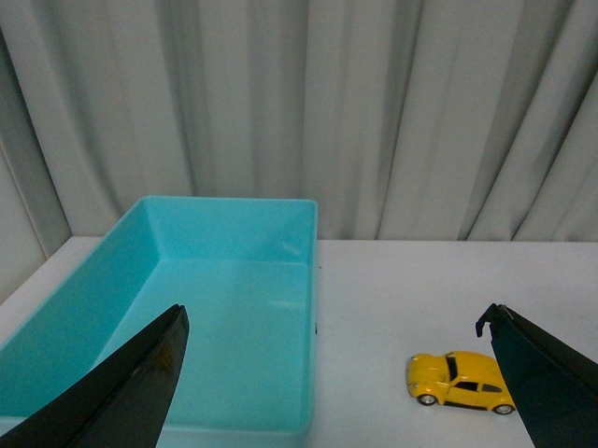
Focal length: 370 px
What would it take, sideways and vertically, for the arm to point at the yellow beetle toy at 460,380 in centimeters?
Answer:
13.7 centimeters to the right; 21.6 centimeters down
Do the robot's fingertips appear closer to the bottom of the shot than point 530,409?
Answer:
no
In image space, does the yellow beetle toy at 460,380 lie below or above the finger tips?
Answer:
below
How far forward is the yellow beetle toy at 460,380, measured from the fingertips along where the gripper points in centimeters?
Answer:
approx. 14.3 centimeters
